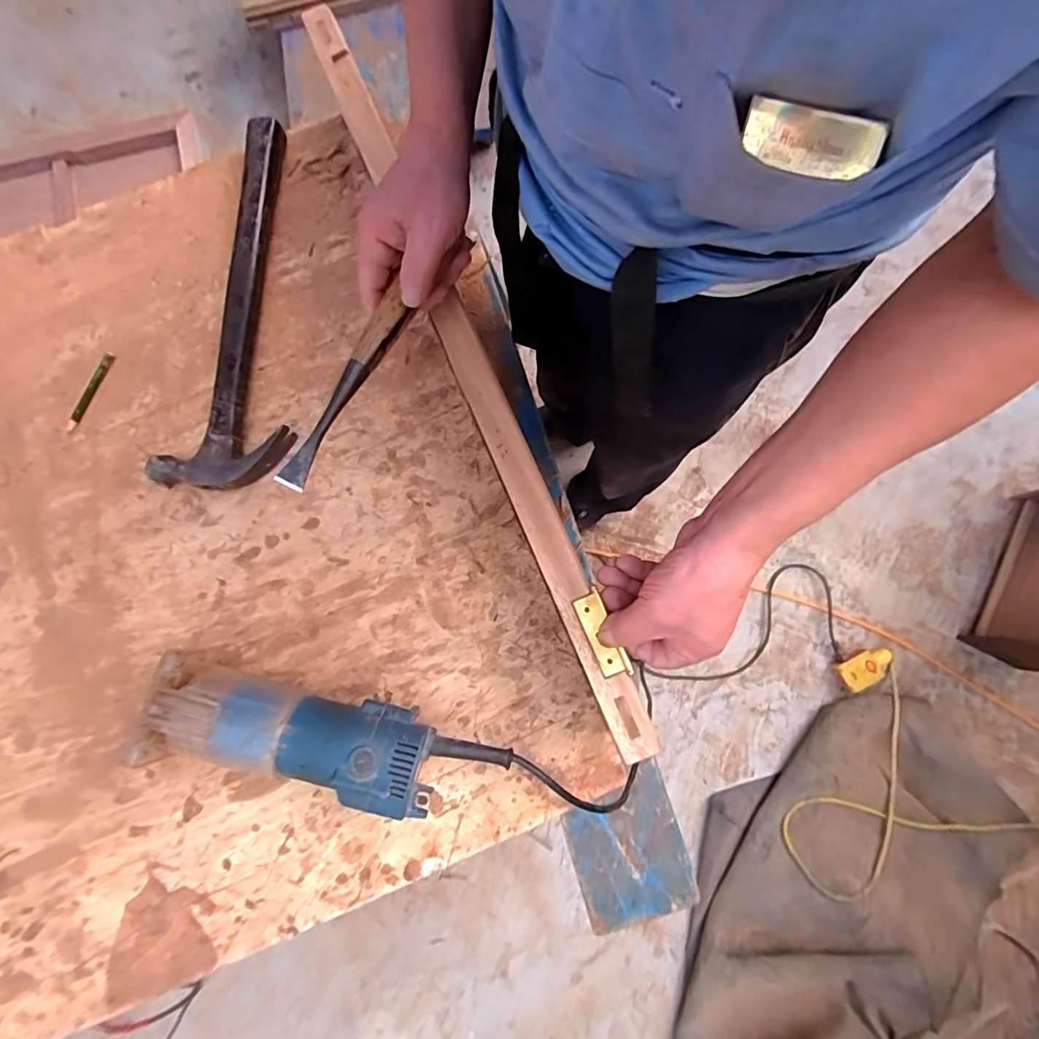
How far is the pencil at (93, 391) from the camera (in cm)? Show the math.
Opposite edges: (111, 353), (68, 431)
Physical size across the line of sight ≈ 9.3 cm
Apparent size = √((111 − 68)² + (431 − 353)²) = 89 px
Focal length ≈ 510 px
Distance from the camera = focal length × physical size ÷ apparent size = 510 × 9.3 ÷ 89 = 53.3 cm
